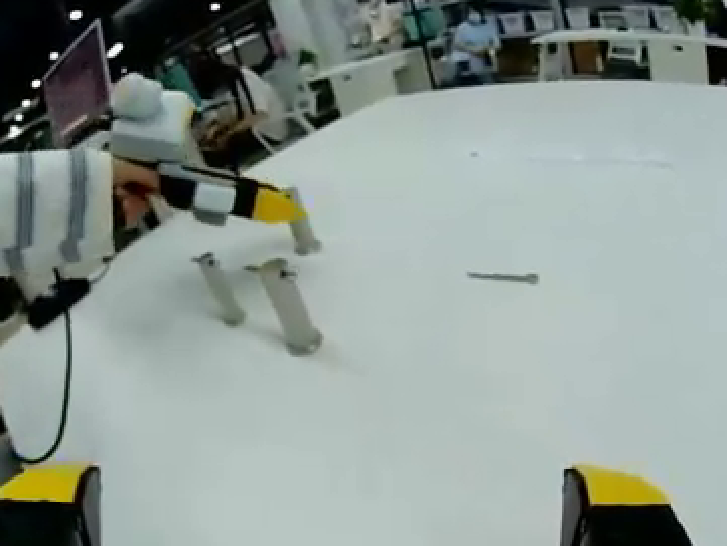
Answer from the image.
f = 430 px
As far as I can tell, the small cotter pin near (500, 279) is 1.0 ft from the camera.
Between point (280, 21) and the small cotter pin near (500, 279), the distance is 20.7 ft.
The distance from point (383, 95) to point (196, 341) is 11.7 ft.
Looking through the camera, point (438, 420) is about 0.7 ft away.
